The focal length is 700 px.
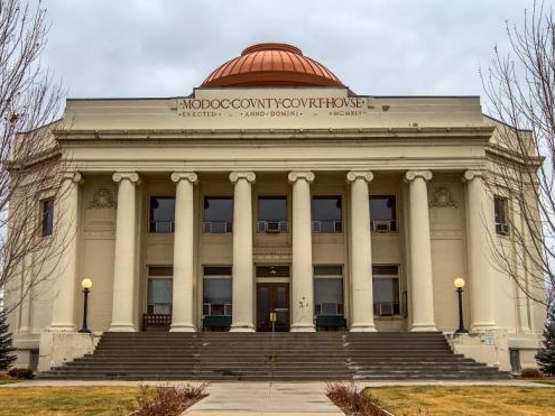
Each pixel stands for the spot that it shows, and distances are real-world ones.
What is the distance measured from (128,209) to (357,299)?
1116 cm

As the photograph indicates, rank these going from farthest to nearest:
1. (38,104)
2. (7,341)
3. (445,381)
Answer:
(7,341) > (445,381) > (38,104)

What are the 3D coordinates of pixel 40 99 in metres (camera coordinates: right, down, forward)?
(-5.87, -2.70, 17.24)

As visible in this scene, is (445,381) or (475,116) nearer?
(445,381)

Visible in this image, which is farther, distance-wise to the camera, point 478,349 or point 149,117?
point 149,117

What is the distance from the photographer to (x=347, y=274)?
112ft

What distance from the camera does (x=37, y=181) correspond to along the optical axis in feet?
62.1

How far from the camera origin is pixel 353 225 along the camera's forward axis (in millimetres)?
31752

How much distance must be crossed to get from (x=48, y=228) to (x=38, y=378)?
9.91 m

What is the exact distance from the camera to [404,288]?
34.0 meters

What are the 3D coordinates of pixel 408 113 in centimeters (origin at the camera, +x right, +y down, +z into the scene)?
(625, -449, 3355)

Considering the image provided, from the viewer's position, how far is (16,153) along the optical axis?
1811 cm

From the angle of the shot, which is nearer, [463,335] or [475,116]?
[463,335]

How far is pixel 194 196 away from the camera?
34.4 m

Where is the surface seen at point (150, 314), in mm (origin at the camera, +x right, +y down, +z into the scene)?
(-6173, 5188, 33814)

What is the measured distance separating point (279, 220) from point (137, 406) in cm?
2066

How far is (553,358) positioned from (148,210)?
19.7 m

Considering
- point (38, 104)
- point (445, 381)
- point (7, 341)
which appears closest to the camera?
point (38, 104)

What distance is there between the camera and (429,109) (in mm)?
33733

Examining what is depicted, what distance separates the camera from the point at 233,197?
113ft

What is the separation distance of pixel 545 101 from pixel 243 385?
40.8 feet

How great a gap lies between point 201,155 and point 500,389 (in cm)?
1739

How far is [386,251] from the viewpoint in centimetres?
3448
